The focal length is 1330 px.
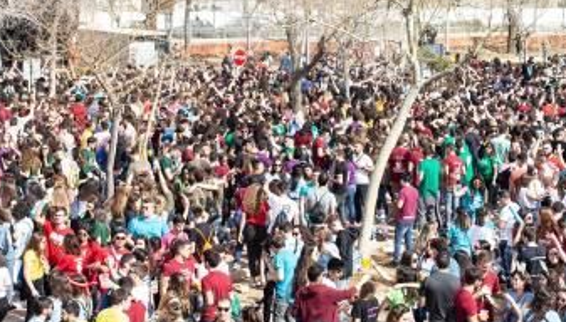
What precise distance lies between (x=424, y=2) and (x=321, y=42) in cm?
896

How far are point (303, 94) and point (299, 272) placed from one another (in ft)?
65.0

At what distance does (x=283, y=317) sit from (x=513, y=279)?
90.7 inches

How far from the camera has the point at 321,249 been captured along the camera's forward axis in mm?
12045

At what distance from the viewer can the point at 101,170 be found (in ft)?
64.4

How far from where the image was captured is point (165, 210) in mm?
14451

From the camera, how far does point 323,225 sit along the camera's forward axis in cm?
1278

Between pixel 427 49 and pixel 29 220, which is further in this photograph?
pixel 427 49

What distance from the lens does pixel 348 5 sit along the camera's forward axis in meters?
37.9

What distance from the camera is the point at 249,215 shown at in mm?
14776

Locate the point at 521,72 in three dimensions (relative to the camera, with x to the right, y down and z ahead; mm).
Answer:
(6522, -2410, 36170)

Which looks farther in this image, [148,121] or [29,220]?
[148,121]

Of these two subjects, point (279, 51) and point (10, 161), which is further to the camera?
point (279, 51)

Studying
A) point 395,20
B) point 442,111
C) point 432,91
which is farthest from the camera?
point 395,20

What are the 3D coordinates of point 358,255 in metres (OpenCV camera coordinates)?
(0.90, 1.13, 15.89)

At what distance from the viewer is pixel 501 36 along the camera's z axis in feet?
206

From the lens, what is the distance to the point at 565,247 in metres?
12.8

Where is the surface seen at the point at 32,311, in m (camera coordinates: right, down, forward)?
(-1.86, 1.12, 10.05)

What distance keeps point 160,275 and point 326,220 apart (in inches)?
123

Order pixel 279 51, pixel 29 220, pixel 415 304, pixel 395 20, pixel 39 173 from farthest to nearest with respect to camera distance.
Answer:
pixel 279 51
pixel 395 20
pixel 39 173
pixel 29 220
pixel 415 304

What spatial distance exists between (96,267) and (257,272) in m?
3.75

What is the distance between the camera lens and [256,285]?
15.0 metres

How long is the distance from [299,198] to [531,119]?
949cm
